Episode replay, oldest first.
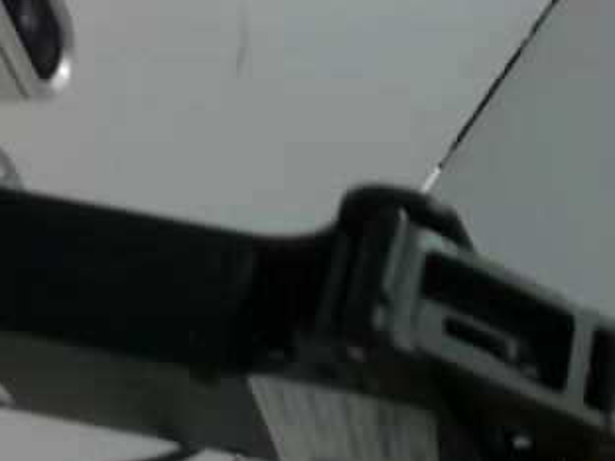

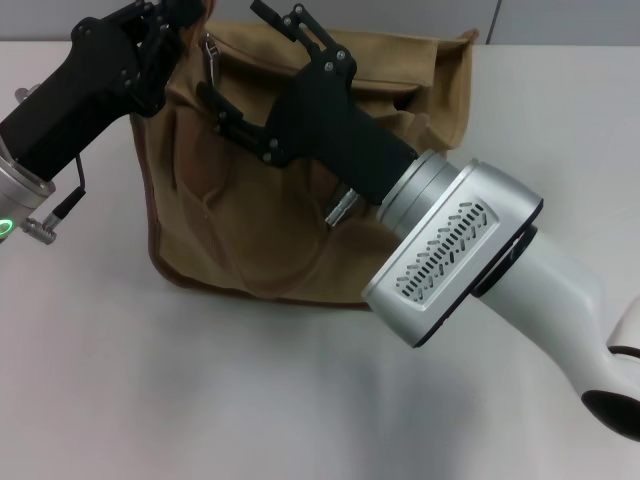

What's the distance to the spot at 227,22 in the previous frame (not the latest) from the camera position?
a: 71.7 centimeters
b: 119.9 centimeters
a
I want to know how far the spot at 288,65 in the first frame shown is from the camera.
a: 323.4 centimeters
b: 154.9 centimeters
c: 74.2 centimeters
c
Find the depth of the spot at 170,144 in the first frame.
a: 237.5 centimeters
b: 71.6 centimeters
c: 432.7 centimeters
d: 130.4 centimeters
b
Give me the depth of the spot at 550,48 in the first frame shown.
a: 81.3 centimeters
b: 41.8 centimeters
a
